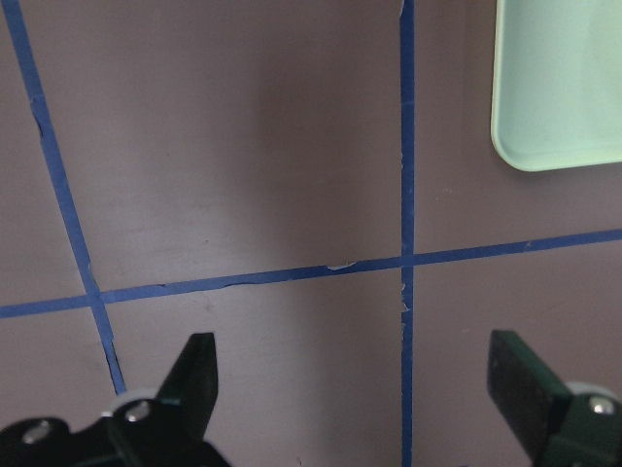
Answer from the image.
* **true distance the point at <462, 219> to the table @ <243, 147>:** 175 mm
* **line length the point at <555, 447> to the point at <233, 318>:** 300 mm
* **the table @ <243, 147> depth from viewpoint:** 313 mm
* **viewer distance to the point at <327, 393>:** 395 mm
* **camera range to the point at <302, 267>:** 350 mm
* **depth at the point at <462, 219>:** 353 mm
